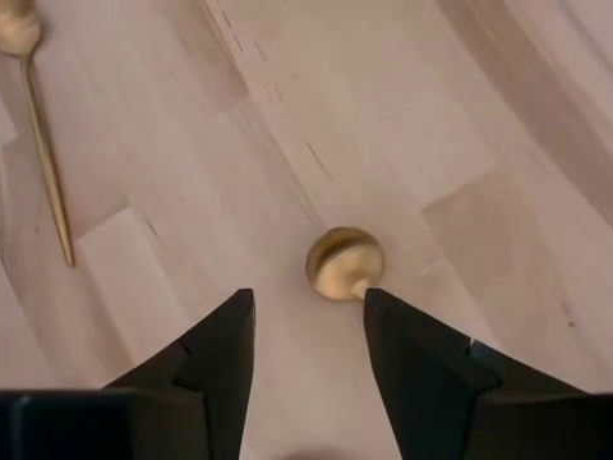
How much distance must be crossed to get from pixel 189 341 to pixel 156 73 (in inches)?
8.44

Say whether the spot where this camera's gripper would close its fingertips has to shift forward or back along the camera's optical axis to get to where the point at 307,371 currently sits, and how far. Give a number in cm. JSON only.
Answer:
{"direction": "forward", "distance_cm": 10.8}

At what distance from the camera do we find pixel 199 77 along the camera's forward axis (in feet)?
0.777

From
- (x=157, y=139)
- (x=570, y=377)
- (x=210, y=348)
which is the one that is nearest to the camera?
(x=210, y=348)

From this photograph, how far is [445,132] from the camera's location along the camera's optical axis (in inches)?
8.74

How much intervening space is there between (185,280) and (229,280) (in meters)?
0.025

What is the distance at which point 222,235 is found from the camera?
0.747 ft

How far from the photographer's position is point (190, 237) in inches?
9.02

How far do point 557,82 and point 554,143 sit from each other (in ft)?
0.105

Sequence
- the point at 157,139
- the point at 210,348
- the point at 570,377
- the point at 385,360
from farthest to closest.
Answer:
the point at 157,139 → the point at 570,377 → the point at 385,360 → the point at 210,348

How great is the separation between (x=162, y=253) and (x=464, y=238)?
0.535 feet

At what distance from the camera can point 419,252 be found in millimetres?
218

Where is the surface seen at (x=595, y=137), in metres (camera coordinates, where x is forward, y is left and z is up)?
(0.215, -0.144, 0.046)

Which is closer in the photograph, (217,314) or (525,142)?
(217,314)

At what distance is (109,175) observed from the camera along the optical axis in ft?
0.777

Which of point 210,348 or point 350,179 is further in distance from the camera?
point 350,179

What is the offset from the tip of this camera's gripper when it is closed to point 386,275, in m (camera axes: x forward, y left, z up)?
(0.109, -0.038, -0.005)

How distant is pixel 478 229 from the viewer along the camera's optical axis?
8.52 inches

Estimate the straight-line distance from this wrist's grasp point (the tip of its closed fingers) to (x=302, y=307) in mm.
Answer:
113

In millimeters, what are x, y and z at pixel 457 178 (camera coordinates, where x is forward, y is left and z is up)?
(219, -78, 27)

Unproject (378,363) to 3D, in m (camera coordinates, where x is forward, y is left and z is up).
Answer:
(0.097, -0.017, -0.031)

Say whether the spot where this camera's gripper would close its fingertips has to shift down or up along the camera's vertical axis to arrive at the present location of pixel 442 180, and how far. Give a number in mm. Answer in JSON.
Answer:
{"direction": "up", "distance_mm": 45}

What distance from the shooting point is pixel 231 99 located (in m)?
0.234

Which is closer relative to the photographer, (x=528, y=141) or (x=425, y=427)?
(x=425, y=427)

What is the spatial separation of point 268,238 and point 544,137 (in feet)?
0.495

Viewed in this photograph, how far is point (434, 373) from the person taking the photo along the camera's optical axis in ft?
0.236

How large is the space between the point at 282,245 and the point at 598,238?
157 mm
